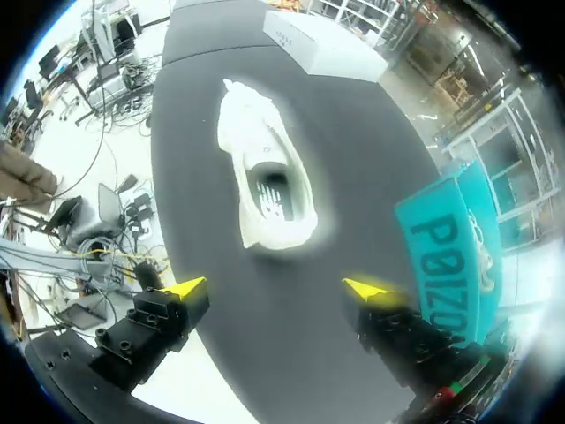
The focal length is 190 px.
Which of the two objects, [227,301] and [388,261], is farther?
[388,261]

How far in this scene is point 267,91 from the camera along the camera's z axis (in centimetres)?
34.6

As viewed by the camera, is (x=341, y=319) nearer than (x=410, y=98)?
Yes

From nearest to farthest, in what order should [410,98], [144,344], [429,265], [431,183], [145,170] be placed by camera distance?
[144,344] < [429,265] < [431,183] < [145,170] < [410,98]

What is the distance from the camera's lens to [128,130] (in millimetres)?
1046

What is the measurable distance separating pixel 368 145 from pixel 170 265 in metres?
0.439

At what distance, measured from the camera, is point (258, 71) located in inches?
14.31

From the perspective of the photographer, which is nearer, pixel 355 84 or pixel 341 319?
pixel 341 319

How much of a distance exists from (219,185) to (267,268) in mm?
143

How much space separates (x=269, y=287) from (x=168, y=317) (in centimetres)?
20.1

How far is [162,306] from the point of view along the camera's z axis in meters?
0.063

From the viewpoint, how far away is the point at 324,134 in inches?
13.25

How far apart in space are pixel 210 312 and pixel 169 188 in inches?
7.80

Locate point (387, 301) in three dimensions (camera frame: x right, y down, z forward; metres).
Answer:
(0.050, 0.040, 0.067)

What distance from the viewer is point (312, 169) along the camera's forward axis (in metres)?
0.310

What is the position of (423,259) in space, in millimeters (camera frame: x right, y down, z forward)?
(281, 86, 269)

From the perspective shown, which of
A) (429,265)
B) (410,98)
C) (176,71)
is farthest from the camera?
(410,98)

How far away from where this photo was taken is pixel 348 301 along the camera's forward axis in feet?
0.294

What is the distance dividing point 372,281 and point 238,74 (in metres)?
0.526

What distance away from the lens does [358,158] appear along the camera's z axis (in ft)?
1.109

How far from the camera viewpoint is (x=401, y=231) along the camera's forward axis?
314 millimetres

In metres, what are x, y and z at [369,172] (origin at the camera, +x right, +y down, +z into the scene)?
(0.185, -0.083, 0.334)

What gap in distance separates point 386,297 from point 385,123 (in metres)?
0.494
